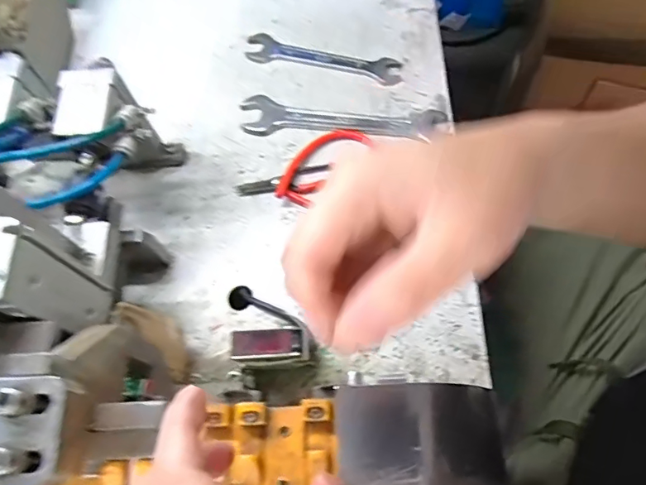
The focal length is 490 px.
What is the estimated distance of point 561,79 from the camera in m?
0.849

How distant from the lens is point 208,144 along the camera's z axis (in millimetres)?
488

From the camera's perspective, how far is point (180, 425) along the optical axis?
0.165m

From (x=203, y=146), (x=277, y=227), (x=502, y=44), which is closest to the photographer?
(x=277, y=227)

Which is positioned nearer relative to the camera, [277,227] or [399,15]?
[277,227]

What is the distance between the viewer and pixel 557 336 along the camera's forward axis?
0.487 meters

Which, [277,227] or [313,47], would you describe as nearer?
[277,227]

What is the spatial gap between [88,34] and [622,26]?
1.029 m

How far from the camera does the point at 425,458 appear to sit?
218mm

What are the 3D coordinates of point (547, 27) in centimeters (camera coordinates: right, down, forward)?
(47.6, -45.2, 105.1)

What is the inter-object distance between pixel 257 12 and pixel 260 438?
0.473m

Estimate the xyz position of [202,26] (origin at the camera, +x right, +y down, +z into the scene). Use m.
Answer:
(-0.132, -0.234, 0.562)

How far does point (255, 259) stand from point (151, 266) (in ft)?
0.295

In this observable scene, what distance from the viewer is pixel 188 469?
0.501ft

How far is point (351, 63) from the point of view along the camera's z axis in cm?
50.5

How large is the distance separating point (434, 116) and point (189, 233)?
0.838 feet

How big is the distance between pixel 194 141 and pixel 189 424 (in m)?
0.371

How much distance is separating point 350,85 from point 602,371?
35.5cm

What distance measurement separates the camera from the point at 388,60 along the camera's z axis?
1.674 ft

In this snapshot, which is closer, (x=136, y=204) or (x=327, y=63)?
(x=136, y=204)

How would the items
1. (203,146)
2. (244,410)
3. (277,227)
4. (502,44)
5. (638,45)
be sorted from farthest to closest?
(502,44) → (638,45) → (203,146) → (277,227) → (244,410)

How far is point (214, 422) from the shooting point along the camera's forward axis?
24.0 centimetres

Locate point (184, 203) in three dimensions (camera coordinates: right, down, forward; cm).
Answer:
(-12.8, -3.5, 46.3)
